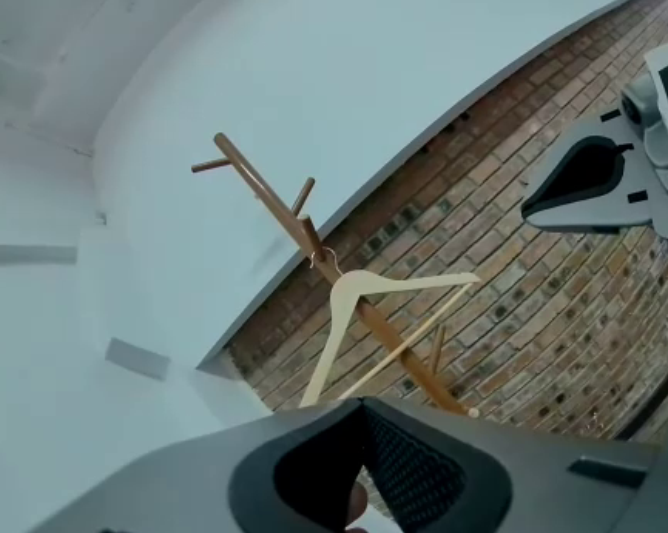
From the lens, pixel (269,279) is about 641 mm away.
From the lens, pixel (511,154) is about 575 mm away.
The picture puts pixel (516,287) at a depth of 565 mm.
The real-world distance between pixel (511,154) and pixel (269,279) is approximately 821 mm.
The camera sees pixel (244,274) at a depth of 664 mm.
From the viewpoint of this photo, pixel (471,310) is 603 mm away.
